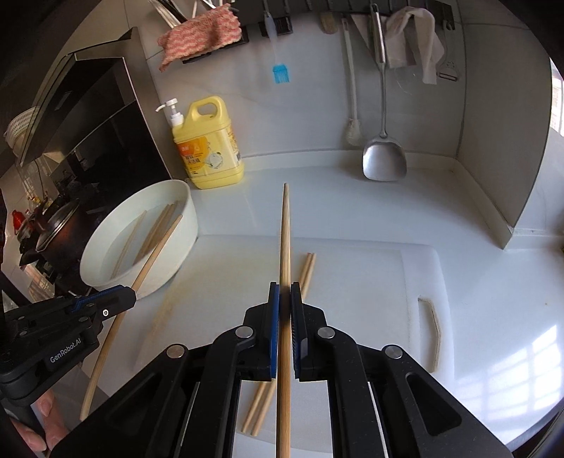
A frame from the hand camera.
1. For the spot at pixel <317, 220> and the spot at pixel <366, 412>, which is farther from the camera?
the spot at pixel <317, 220>
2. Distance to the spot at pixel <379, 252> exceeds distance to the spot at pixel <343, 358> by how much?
22.1 cm
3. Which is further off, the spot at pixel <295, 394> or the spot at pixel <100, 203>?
the spot at pixel <100, 203>
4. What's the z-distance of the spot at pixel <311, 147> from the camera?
47.9 cm
